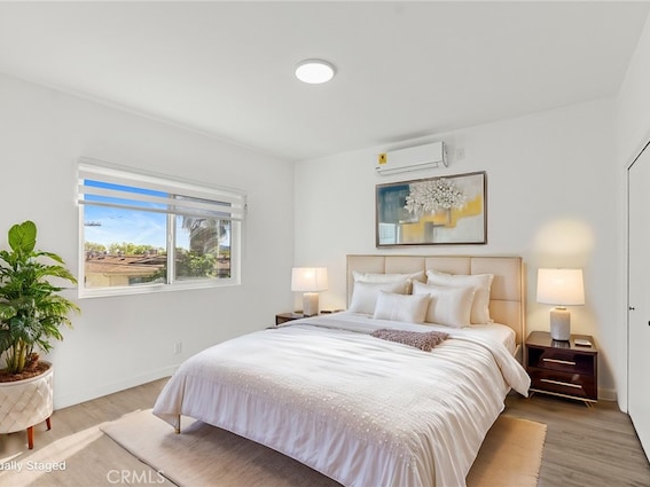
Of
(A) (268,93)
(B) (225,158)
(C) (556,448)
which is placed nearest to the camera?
(C) (556,448)

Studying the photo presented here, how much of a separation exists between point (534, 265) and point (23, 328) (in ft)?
13.0

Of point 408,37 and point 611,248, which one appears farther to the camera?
point 611,248

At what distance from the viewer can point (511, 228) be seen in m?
3.46

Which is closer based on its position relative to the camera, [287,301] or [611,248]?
[611,248]

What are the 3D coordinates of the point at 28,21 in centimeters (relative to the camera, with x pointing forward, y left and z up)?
(204, 166, 124)

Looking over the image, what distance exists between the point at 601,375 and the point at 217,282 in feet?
12.6

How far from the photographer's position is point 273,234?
4807mm

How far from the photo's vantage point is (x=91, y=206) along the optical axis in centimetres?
320

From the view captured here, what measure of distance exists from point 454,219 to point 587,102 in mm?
1482

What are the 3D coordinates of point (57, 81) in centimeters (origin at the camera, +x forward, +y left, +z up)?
(276, 202, 122)

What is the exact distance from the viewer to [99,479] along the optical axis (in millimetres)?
1989

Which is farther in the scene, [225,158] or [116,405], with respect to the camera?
[225,158]

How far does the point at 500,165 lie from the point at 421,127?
861mm

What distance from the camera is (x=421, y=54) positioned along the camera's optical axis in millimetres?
2343

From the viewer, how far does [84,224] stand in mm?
3150

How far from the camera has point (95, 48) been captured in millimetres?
2290

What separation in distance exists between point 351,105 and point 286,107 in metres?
0.58

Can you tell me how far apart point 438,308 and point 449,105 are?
1.77 m

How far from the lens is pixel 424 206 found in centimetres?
394

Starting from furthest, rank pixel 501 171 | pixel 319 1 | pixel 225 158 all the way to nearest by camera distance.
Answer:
pixel 225 158 → pixel 501 171 → pixel 319 1

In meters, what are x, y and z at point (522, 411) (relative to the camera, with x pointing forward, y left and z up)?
(2.77, -1.51, -1.29)

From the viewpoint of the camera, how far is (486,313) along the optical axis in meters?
3.23
